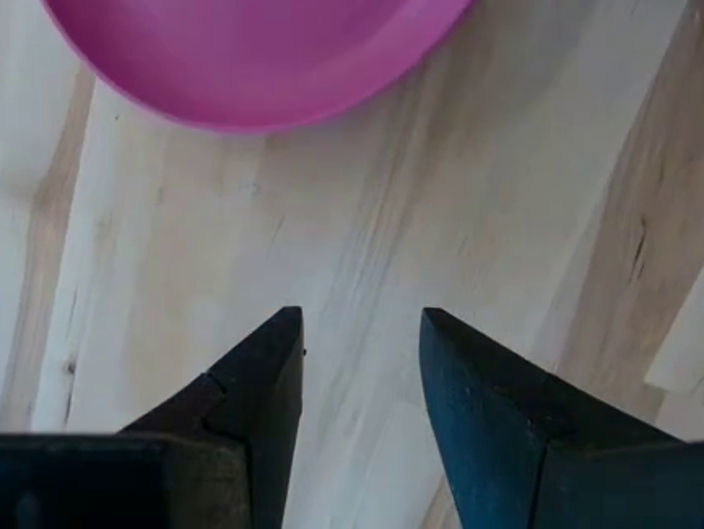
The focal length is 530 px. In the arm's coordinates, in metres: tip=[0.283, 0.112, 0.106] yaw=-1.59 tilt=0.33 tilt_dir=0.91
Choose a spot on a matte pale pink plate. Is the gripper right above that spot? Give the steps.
Matte pale pink plate: pixel (246, 34)
Going straight down, the gripper lands at: (421, 245)
Error right in the image: about -0.072 m
Error up in the image: about 0.088 m
Image right, in the arm's axes = (cos(yaw), sin(yaw)) = (cos(-1.59), sin(-1.59)) = (-0.019, -1.000)
Image up, in the arm's axes = (-sin(yaw), cos(yaw)) = (1.000, -0.019)
Move = error right * image right + error up * image up = -0.072 * (-0.019, -1.000) + 0.088 * (1.000, -0.019) = (0.089, 0.070) m
Goal = tip + move = (0.283, 0.112) + (0.089, 0.070) = (0.372, 0.182) m
Length of the move = sqrt(0.089^2 + 0.070^2) = 0.113 m
Lined up (within 0.02 m)? 0.113 >= 0.02, so no
